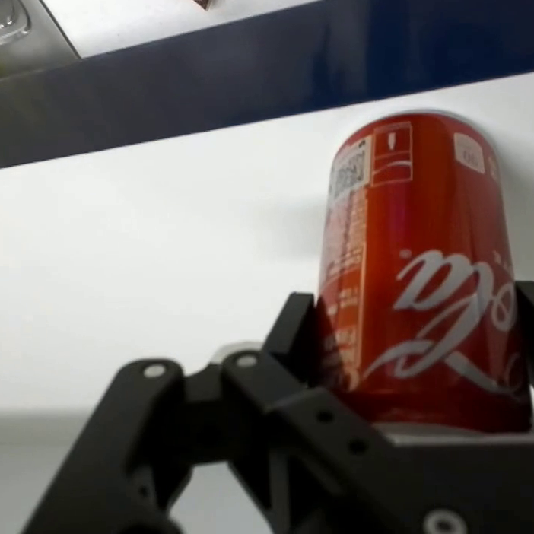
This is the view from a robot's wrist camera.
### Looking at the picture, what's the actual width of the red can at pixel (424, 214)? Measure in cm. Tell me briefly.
About 5.2 centimeters, judging by the image.

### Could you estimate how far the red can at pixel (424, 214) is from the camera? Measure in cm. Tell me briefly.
Roughly 14.5 centimeters from the viewpoint.

